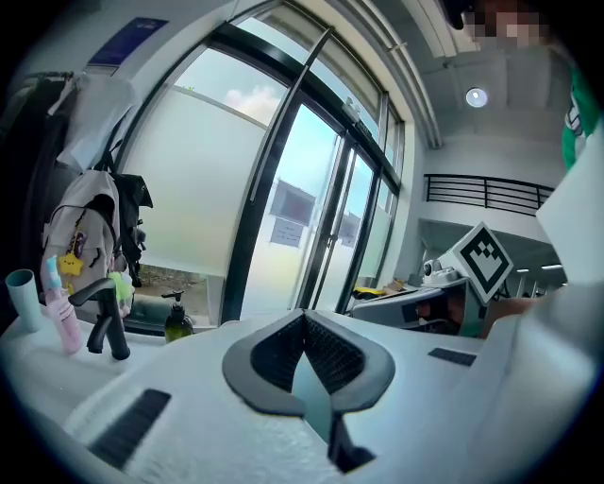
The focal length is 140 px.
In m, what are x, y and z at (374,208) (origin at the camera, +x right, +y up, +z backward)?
(1.060, 0.459, -1.901)

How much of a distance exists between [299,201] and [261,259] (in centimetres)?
60.2

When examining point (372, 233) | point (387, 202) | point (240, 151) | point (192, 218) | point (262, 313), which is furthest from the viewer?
point (387, 202)

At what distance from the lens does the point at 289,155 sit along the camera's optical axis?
3.605 ft

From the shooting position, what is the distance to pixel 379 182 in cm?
190.6

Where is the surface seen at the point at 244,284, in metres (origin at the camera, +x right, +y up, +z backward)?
(-0.446, -0.351, -1.066)

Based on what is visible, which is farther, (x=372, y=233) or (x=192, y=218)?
(x=372, y=233)

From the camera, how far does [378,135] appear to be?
75.21 inches

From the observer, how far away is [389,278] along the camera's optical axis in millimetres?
2344

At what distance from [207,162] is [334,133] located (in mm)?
1314

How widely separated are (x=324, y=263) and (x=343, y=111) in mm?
1740

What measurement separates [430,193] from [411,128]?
164.7 centimetres

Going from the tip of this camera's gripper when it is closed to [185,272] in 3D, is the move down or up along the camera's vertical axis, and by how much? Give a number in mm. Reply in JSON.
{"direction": "down", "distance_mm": 183}

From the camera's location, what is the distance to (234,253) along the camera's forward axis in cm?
96.7

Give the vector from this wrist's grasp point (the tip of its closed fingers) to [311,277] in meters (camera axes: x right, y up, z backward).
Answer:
(0.108, -0.339, -1.353)

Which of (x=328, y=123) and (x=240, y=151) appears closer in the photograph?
(x=240, y=151)

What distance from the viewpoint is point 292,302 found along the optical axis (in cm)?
146.2

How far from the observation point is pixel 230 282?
98.2 centimetres

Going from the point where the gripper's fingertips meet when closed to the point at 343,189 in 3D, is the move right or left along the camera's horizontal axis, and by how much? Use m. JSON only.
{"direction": "right", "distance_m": 0.460}

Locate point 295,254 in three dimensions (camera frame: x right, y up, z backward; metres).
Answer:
(-0.048, -0.140, -1.350)

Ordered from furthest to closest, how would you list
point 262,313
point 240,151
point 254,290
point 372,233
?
point 372,233 → point 262,313 → point 254,290 → point 240,151

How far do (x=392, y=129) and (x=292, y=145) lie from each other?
2806 mm

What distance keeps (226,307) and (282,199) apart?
98.4cm

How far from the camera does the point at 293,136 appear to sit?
3.545 ft

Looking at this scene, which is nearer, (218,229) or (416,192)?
(218,229)

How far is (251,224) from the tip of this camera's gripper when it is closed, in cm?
99.0

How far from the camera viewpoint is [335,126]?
129.6 centimetres
